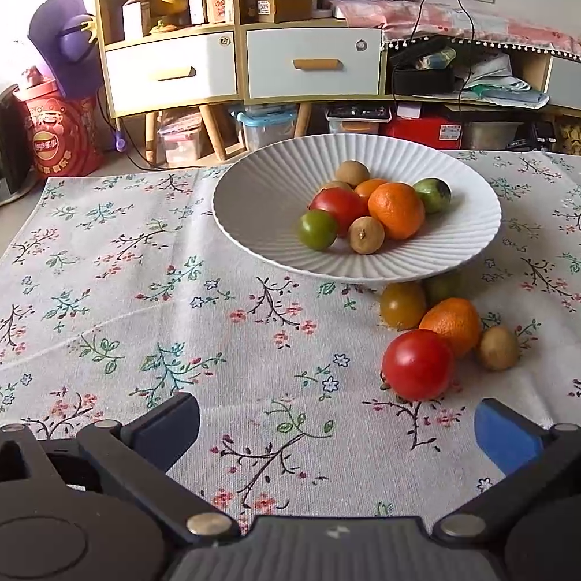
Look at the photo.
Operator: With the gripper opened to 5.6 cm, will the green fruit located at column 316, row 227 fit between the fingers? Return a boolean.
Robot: true
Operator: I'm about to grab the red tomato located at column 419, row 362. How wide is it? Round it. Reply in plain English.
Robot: 4 cm
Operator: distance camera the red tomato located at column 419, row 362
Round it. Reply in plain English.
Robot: Roughly 20 cm.
